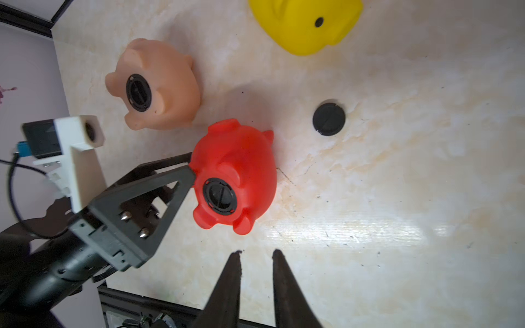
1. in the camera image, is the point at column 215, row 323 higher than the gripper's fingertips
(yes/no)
No
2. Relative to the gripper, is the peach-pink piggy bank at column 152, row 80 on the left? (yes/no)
Yes
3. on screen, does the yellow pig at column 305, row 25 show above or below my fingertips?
Above
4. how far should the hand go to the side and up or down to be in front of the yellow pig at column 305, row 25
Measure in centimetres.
Right by 4.2cm, up by 11.3cm
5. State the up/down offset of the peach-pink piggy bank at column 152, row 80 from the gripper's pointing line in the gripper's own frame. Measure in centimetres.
Up by 6.6cm
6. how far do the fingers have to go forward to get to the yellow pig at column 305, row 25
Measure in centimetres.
13.0cm
